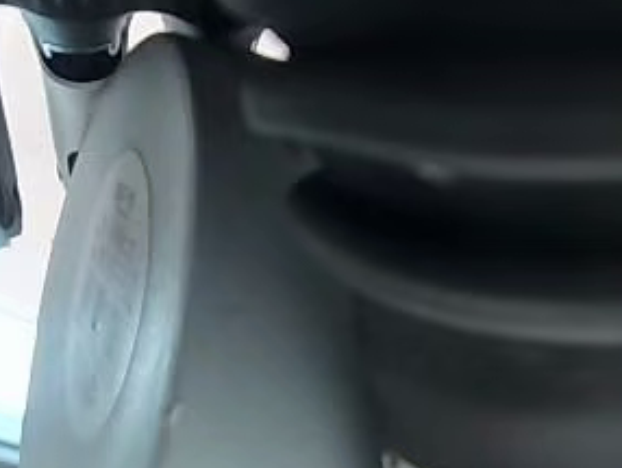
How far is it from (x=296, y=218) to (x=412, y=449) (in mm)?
28

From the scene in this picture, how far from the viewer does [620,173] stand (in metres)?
0.054

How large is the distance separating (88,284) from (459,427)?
0.187ft

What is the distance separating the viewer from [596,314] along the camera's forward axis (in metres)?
0.057

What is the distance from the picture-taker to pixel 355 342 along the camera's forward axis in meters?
0.078

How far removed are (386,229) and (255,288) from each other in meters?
0.020

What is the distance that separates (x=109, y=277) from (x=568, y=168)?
6.0cm

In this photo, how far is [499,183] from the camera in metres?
0.056

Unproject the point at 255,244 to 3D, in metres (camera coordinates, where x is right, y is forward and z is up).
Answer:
(-0.007, 0.076, -0.001)

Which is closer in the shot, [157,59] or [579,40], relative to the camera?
[579,40]

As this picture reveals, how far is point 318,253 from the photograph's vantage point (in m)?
0.068

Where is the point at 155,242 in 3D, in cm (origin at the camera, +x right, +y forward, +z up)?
(-1.9, 8.0, -0.1)

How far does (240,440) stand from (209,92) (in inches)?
1.63

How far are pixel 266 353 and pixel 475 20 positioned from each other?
0.133 feet

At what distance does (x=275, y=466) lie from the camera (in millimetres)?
75

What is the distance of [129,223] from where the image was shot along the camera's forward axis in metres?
0.088

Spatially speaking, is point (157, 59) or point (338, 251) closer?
point (338, 251)

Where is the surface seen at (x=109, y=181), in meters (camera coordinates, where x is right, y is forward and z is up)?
(-0.030, 0.095, 0.008)

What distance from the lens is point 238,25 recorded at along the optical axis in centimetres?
9.8

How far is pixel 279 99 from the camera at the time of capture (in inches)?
2.41
